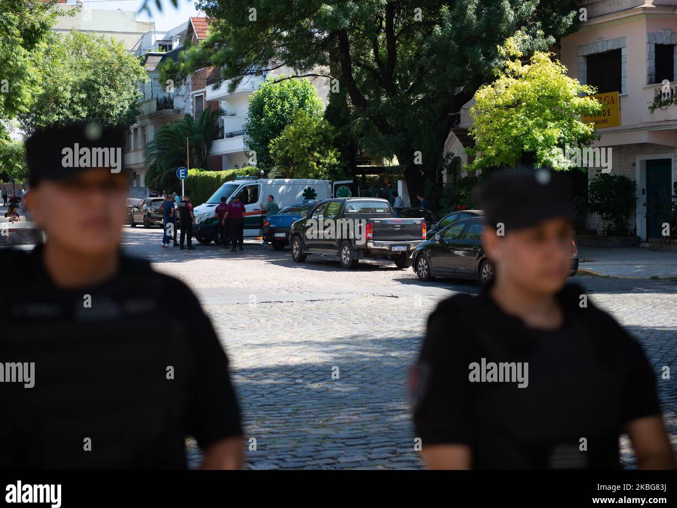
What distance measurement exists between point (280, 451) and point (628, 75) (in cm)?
2485

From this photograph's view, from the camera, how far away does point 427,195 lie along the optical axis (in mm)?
30980

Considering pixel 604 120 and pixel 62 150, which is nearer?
pixel 62 150

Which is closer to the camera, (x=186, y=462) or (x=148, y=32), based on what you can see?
(x=186, y=462)

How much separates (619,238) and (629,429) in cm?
2663

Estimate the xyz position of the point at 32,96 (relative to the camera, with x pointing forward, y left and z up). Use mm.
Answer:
(28794, 9600, 4938)

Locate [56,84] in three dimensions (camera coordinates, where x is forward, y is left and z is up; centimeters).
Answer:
(4407, 1355, 814)

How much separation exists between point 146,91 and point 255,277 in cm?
5477

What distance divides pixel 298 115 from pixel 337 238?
1888 centimetres

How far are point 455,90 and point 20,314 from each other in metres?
31.2

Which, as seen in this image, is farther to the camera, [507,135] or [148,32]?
[148,32]

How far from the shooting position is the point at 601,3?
95.3 feet

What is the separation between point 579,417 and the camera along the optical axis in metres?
2.24

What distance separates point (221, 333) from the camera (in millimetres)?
12236

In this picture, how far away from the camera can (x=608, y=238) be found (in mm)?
28039

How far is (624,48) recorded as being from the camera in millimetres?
28346

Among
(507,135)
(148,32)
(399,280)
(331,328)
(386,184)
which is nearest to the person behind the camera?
(331,328)

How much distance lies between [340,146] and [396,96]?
12.1 meters

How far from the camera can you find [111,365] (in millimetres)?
2129

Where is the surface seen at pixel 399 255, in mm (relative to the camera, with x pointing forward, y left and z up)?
(22348, -1489, -34)

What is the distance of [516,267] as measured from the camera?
2.26m

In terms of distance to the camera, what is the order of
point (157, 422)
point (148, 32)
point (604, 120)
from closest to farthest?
point (157, 422)
point (604, 120)
point (148, 32)

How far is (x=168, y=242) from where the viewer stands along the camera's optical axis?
31.0m
